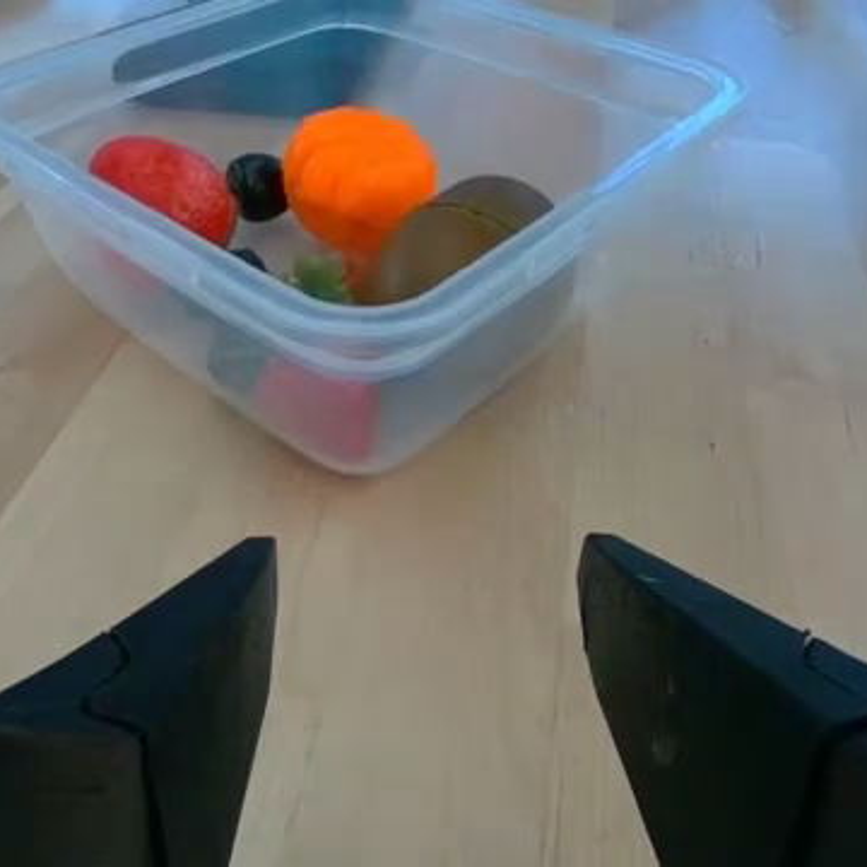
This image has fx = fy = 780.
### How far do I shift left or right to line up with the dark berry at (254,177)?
4.4 centimeters to the left.

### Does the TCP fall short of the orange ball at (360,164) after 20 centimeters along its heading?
No.

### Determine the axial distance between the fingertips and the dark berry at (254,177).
Approx. 18.8 centimeters.

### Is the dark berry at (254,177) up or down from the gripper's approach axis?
Up.

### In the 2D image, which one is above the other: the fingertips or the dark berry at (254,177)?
The dark berry at (254,177).

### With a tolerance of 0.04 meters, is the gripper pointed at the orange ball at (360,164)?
No.

